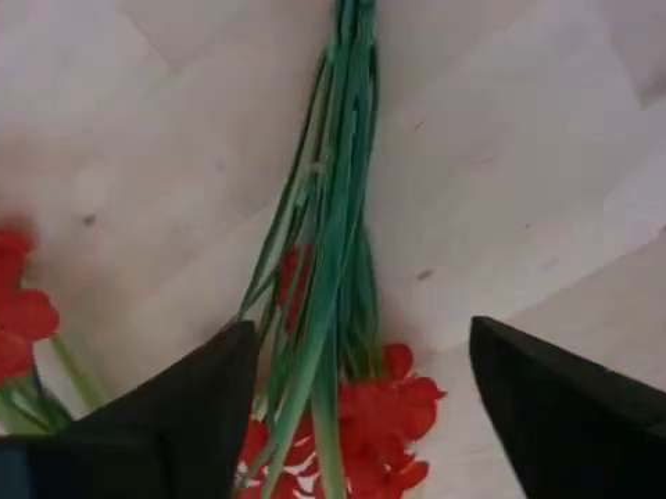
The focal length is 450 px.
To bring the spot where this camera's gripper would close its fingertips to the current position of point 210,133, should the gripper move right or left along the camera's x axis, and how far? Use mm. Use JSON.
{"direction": "left", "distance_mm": 43}

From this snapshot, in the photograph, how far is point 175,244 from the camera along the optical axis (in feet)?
0.503

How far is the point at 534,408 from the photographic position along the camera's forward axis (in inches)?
3.14

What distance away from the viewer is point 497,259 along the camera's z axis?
0.521 ft

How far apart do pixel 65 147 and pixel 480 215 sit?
5.23 inches

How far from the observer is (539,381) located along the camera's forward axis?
0.078 metres

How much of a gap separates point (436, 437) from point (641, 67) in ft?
0.543

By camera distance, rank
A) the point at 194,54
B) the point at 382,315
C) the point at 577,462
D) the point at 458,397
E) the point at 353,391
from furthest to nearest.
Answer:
the point at 458,397 > the point at 382,315 > the point at 353,391 > the point at 194,54 > the point at 577,462

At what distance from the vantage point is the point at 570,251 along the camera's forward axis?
0.517 feet

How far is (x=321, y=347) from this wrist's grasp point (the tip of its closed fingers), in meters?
0.027

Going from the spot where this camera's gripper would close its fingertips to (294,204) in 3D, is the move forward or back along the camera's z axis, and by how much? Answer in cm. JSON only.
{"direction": "forward", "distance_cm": 3.0}

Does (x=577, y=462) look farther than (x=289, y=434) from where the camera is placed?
No

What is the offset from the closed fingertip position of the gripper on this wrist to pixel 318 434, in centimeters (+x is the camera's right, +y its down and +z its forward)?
(-1.1, 3.7, 2.9)

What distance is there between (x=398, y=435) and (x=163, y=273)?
0.099m

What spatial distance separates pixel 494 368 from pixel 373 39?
8.8 centimetres

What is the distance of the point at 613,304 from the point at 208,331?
0.505 ft

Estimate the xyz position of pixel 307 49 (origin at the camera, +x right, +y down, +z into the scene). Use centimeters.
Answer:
(-0.7, -5.4, 12.2)

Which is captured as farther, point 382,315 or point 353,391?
point 382,315

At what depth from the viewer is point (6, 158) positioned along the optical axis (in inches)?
5.33

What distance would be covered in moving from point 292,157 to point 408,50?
45mm

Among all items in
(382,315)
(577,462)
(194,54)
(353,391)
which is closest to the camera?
(577,462)

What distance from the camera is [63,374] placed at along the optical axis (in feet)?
0.573

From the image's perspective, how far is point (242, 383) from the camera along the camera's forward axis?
3.54 inches

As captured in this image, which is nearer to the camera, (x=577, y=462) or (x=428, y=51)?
(x=577, y=462)

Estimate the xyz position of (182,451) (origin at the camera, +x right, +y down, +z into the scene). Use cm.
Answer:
(-2.2, 2.9, 6.3)

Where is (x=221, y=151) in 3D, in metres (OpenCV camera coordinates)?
(-0.034, -0.030, 0.136)

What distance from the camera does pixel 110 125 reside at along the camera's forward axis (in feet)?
0.430
